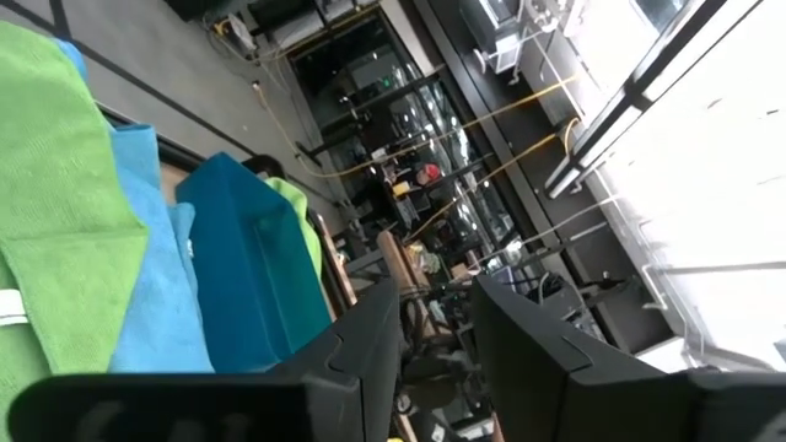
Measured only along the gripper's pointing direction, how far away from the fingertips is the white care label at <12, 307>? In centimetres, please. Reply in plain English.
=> About 10.4 centimetres, forward only.
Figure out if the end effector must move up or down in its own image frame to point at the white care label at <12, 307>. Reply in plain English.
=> Move down in the image.
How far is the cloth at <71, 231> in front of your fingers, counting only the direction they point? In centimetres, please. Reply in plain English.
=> Roughly 16.3 centimetres ahead of the tips.
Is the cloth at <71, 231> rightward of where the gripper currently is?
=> Nope
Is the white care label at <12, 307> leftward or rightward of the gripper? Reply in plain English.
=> Going by the photo, left.
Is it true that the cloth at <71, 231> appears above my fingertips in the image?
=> Yep.
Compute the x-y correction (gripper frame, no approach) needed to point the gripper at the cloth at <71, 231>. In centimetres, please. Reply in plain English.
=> Shift 24.1 centimetres to the left and 4.4 centimetres down.
